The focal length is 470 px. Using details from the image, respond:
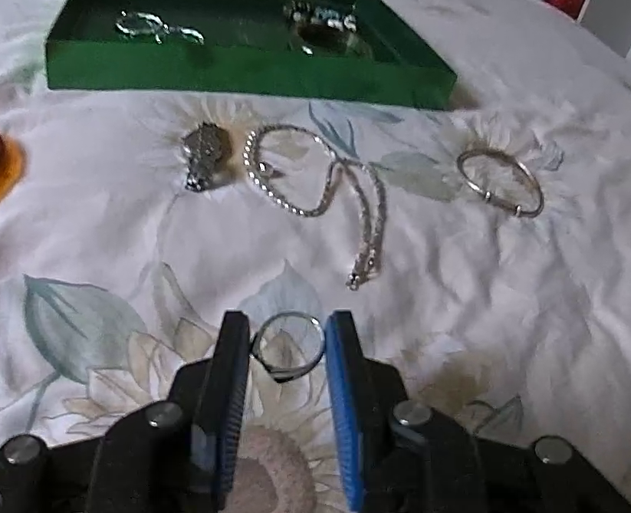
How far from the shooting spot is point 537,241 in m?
0.27

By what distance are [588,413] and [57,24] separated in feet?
1.29

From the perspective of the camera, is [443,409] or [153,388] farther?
[443,409]

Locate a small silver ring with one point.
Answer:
[292, 372]

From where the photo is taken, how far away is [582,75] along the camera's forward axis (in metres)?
0.54

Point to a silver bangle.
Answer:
(507,207)

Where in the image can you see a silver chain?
(365,236)

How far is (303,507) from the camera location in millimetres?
145

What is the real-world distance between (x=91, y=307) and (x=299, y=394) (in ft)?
0.29

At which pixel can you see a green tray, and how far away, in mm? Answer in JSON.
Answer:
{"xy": [250, 75], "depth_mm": 291}

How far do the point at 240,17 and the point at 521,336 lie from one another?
1.166 feet

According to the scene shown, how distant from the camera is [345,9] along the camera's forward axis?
1.546 feet

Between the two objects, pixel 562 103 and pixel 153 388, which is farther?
pixel 562 103

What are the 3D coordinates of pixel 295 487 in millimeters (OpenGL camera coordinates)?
(-6, -80, -149)

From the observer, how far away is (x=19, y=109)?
237 millimetres

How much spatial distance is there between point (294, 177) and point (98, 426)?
16.4cm

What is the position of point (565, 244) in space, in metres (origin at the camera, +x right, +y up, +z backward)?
(0.165, 0.004, -0.280)

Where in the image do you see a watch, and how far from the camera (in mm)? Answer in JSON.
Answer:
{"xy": [205, 156], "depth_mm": 248}

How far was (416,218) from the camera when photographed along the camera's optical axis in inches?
10.06

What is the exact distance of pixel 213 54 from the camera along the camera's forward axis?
0.27m

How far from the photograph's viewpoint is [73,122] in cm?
24.1

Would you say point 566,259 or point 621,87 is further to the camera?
point 621,87
